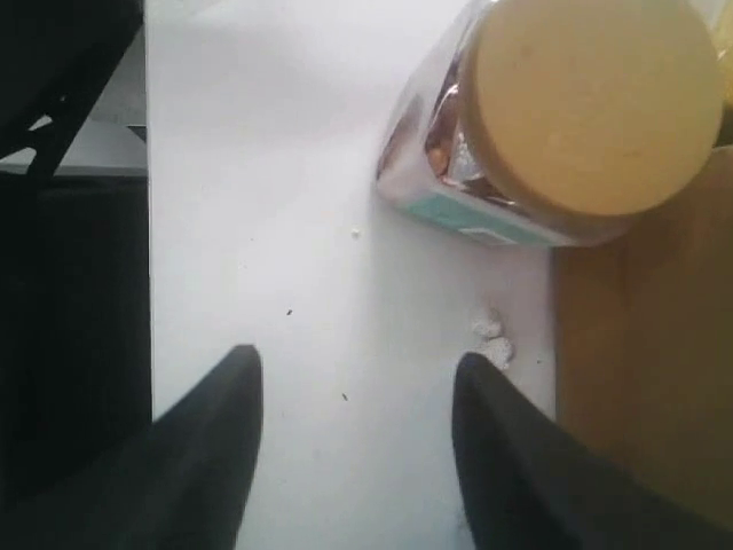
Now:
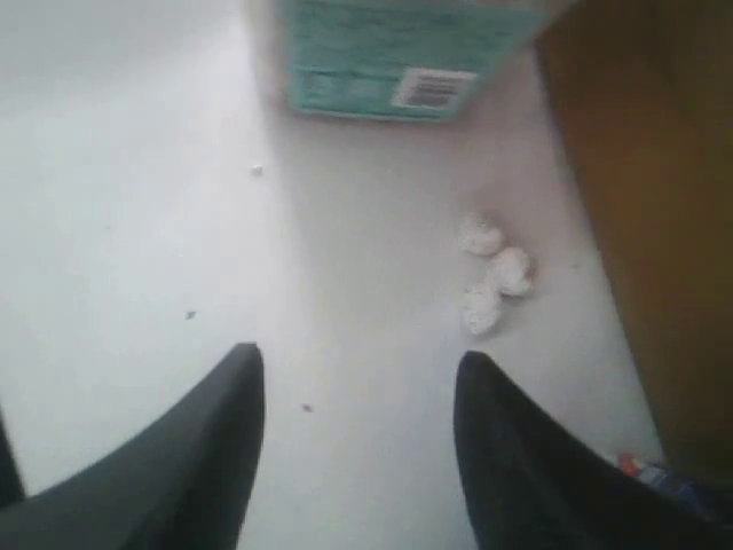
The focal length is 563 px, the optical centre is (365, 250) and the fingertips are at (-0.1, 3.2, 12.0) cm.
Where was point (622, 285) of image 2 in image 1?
[564, 383]
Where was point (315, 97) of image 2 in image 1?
[416, 212]
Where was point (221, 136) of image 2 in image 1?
[339, 205]
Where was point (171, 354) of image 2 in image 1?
[269, 333]
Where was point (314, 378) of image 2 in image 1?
[355, 378]
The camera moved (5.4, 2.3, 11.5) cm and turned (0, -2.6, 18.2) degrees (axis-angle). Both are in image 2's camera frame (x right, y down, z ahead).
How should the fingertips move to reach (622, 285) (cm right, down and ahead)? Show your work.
In image 1: (564, 383)
Lens distortion: small
With the camera's turn undone = (564, 383) rotated by (0, 2.6, -18.2) degrees = (625, 311)
Parallax in y = 311 - 285 = 26 px
Pixels from centre = 311 - 250 = 61 px
Depth = (focal length · move down - pixels from centre · move ahead) / parallax = (563 · 2.3 - 61 · 11.5) / 26 = (1294.9 - 701.5) / 26 = 593.4 / 26 = 22.8 cm
Right of the camera = (x - centre x) · depth / focal length = (622 - 365) · 22.8 / 563 = 10.4 cm
Down from the camera = (y - centre y) · depth / focal length = (285 - 250) · 22.8 / 563 = 1.4 cm
Offset = (right, down, depth) - fingertips = (10.4, 1.4, 22.8) - (-0.1, 3.2, 12.0) = (10.5, -1.8, 10.8) cm
If I closed now, would that point be between the fingertips? no
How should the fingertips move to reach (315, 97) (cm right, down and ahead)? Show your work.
In image 1: (416, 212)
Lens distortion: small
With the camera's turn undone = (416, 212) rotated by (0, 2.6, -18.2) degrees = (427, 194)
Parallax in x = 427 - 315 = 112 px
Pixels from centre = 427 - 365 = 62 px
Depth = (focal length · move right - pixels from centre · move ahead) / parallax = (563 · 5.4 - 62 · 11.5) / 112 = (3040.2 - 713) / 112 = 2327.2 / 112 = 20.8 cm
Right of the camera = (x - centre x) · depth / focal length = (315 - 365) · 20.8 / 563 = -1.8 cm
Down from the camera = (y - centre y) · depth / focal length = (97 - 250) · 20.8 / 563 = -5.7 cm
Offset = (right, down, depth) - fingertips = (-1.8, -5.7, 20.8) - (-0.1, 3.2, 12.0) = (-1.7, -8.9, 8.8) cm
If I closed now, would that point be between the fingertips? no
